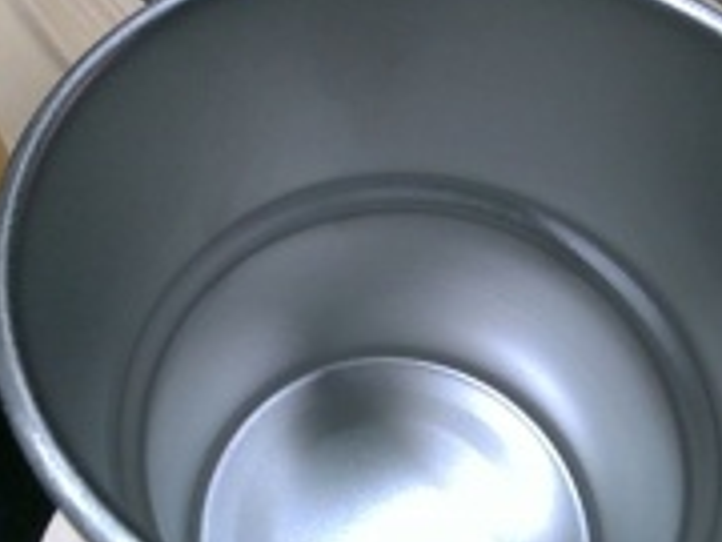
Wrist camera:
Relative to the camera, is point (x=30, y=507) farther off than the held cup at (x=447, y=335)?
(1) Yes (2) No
2
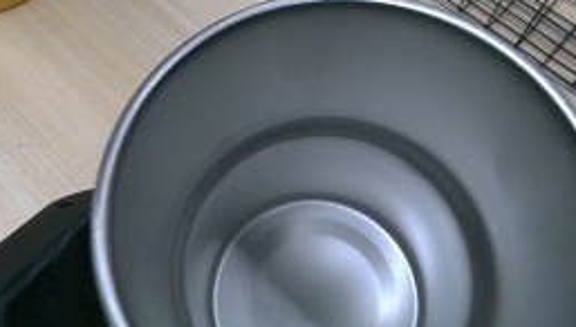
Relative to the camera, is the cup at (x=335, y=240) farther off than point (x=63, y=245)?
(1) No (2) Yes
2
